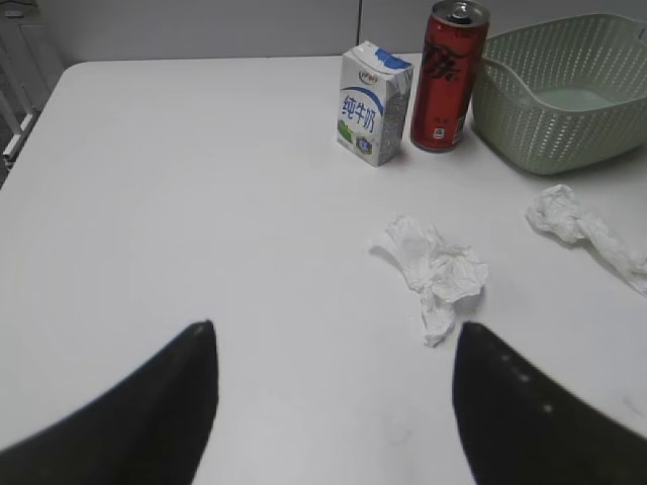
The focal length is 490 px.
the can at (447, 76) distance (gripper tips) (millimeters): 427
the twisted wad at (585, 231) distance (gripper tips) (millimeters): 404
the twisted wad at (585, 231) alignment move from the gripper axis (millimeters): 229 right and 88 down
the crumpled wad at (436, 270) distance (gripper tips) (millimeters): 312
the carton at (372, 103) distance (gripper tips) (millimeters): 410
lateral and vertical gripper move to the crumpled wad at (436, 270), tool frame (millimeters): 89 right and 107 down
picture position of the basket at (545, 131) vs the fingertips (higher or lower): higher
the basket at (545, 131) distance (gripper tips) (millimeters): 425
